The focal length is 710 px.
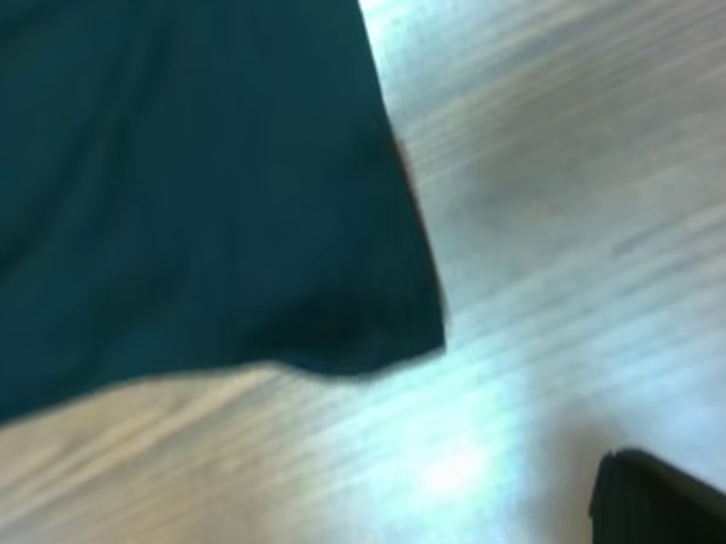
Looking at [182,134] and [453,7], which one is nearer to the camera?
[453,7]

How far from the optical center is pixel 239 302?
35.4 centimetres

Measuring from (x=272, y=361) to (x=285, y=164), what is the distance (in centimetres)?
10.3

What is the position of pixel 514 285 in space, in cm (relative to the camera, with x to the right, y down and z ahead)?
(6.7, 0.5, 33.5)

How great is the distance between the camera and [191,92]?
0.319 meters

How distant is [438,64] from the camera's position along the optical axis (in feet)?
0.996

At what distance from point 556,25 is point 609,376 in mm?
160

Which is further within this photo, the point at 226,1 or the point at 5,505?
the point at 5,505

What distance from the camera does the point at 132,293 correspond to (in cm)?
35.9

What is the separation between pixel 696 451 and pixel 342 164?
209mm

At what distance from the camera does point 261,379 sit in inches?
14.52

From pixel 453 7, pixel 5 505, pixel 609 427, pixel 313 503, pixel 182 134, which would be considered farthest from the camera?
pixel 5 505

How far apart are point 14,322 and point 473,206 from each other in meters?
0.252

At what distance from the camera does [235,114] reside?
0.320 m

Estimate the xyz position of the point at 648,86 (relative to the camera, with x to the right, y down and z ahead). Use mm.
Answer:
(113, -75, 299)

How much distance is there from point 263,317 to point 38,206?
0.131 metres

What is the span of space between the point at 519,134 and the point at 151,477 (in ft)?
0.893

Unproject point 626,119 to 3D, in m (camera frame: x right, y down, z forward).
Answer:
(0.106, -0.063, 0.304)

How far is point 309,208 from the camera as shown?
33.2 centimetres

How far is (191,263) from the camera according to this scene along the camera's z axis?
34.9cm

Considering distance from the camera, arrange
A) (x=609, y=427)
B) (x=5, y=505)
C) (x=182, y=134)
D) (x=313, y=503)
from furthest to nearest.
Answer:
1. (x=5, y=505)
2. (x=313, y=503)
3. (x=609, y=427)
4. (x=182, y=134)

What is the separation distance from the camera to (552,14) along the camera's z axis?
0.292m

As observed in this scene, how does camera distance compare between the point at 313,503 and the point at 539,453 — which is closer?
the point at 539,453
